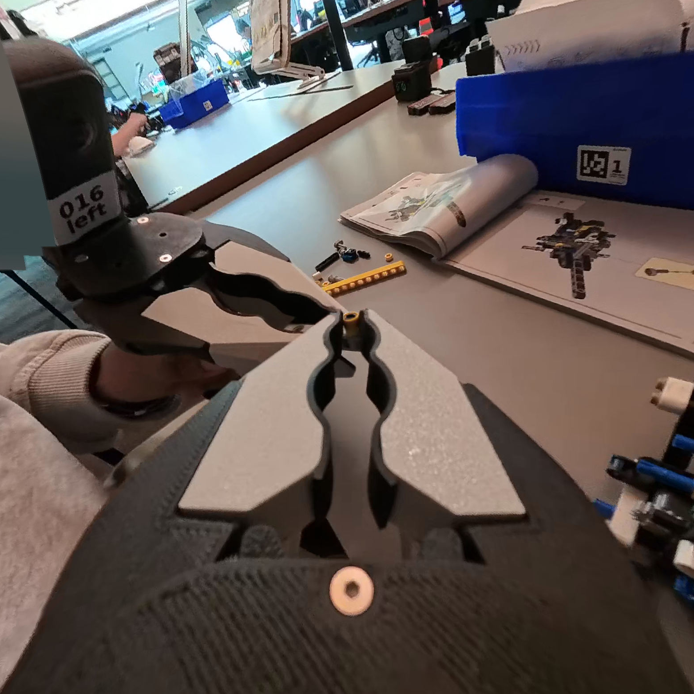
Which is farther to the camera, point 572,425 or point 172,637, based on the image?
point 572,425

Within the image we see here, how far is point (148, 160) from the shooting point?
50.70 inches

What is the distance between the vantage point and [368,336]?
4.92 inches

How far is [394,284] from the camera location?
0.322 meters

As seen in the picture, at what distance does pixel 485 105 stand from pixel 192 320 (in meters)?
0.333

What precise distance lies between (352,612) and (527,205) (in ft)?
1.189

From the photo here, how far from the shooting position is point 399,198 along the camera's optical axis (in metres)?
0.427

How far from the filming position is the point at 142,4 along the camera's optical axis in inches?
176.23

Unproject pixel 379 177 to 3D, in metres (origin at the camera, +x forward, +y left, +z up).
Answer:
(0.510, -0.046, 0.244)

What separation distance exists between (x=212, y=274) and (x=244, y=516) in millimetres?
158

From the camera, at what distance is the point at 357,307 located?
32.0cm

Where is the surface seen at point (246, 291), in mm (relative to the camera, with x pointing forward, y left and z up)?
(197, 55, 31)

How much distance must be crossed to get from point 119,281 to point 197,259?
0.039m

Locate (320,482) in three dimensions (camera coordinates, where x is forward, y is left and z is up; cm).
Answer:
(7.1, 0.5, -2.7)

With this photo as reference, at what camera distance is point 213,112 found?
1.784 m

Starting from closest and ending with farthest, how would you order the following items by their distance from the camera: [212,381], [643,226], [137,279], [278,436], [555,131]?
1. [278,436]
2. [137,279]
3. [212,381]
4. [643,226]
5. [555,131]

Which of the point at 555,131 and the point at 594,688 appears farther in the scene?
the point at 555,131

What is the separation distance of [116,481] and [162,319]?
0.514ft

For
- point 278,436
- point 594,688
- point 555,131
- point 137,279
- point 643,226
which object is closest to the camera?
point 594,688

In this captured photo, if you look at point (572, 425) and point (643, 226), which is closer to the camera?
point (572, 425)

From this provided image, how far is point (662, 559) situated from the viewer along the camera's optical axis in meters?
0.136

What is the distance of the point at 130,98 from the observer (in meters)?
4.256

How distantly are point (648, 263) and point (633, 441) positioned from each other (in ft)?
0.442
